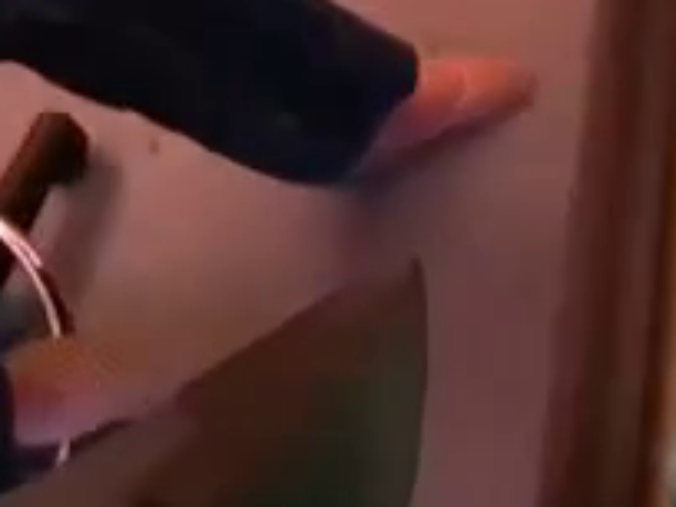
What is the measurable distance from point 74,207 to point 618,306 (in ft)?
3.184

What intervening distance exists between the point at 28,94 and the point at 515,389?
2.064 ft

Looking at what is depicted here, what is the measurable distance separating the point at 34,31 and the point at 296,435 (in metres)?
0.667

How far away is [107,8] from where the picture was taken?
705mm

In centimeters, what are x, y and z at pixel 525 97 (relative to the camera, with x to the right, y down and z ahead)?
(18.0, -14.9, 102.3)

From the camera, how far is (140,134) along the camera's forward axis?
1147 millimetres

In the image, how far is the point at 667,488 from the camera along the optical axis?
0.215 m

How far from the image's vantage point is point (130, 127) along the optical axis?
45.33 inches

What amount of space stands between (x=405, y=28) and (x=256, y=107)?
11.53 inches

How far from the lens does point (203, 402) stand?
76 mm

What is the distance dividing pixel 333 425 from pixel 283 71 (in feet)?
2.519

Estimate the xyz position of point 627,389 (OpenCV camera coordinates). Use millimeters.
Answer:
(61, 29, 223)

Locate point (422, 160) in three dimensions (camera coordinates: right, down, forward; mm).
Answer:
(83, -89, 1041)

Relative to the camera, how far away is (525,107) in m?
1.024

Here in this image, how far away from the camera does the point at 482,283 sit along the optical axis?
991 millimetres

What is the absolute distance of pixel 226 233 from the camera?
108.5 centimetres

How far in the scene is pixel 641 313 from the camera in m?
0.227
